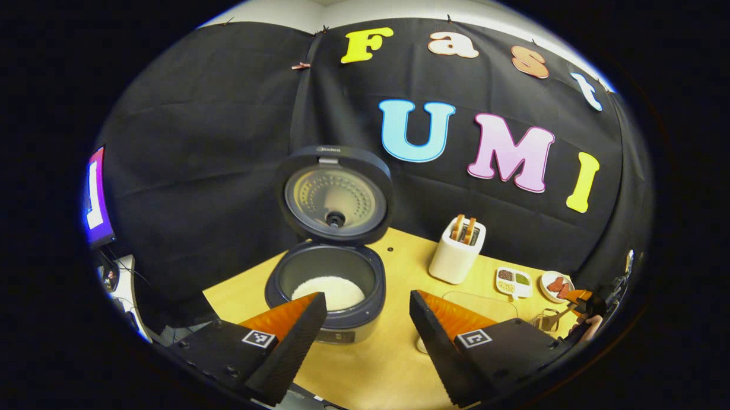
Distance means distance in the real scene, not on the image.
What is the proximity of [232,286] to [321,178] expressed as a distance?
449 millimetres

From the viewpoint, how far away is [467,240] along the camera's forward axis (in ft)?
1.56

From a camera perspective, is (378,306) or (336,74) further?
(336,74)

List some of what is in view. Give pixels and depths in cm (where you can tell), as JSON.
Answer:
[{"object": "shallow tray", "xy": [481, 301], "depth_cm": 41.8}, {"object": "holder", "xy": [546, 318]}, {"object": "rice cooker", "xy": [328, 299]}, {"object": "lit screen", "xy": [96, 196]}]

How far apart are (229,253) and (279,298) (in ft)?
2.35

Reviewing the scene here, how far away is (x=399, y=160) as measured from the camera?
31.38 inches

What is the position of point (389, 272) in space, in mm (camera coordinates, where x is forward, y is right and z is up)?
(562, 76, -242)

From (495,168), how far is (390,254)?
561 mm

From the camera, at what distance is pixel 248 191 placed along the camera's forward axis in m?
0.80

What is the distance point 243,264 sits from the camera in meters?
0.82

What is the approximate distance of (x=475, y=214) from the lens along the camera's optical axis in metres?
0.69

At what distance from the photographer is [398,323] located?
0.37m

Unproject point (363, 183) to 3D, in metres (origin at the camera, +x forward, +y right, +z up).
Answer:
(0.323, -0.003, 0.041)

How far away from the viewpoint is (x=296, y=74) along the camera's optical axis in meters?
0.79

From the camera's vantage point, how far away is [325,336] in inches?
9.93

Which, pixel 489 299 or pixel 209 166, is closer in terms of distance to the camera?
pixel 489 299

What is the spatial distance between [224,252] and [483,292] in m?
1.10

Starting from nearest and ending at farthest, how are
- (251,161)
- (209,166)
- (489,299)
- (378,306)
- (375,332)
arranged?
(378,306) < (375,332) < (489,299) < (209,166) < (251,161)
